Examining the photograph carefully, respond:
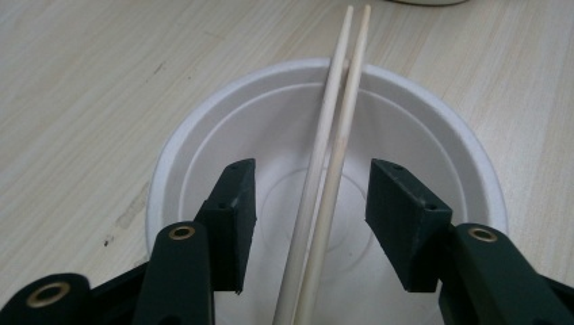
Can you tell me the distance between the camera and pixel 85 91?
0.204 meters

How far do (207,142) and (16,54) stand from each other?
0.689 feet

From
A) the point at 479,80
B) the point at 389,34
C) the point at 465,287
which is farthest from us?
the point at 389,34

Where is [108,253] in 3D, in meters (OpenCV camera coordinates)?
(-0.093, 0.048, 0.153)

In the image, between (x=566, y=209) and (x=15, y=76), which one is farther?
(x=15, y=76)

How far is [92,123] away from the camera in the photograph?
0.191 m

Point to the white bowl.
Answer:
(421,129)

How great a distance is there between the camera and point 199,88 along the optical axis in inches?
7.76

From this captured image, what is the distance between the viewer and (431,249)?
71 millimetres

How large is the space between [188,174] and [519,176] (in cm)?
16.8

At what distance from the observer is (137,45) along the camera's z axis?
0.725 ft

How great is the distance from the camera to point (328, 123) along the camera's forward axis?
4.73 inches

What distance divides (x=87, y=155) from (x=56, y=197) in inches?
1.15

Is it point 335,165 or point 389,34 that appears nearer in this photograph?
point 335,165

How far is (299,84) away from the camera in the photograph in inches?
5.70

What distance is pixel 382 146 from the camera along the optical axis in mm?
147

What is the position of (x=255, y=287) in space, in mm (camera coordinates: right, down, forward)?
(-15, 59, 139)

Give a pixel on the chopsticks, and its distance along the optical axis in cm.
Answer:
(332, 163), 9.3 cm

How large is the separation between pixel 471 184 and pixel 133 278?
0.379 ft
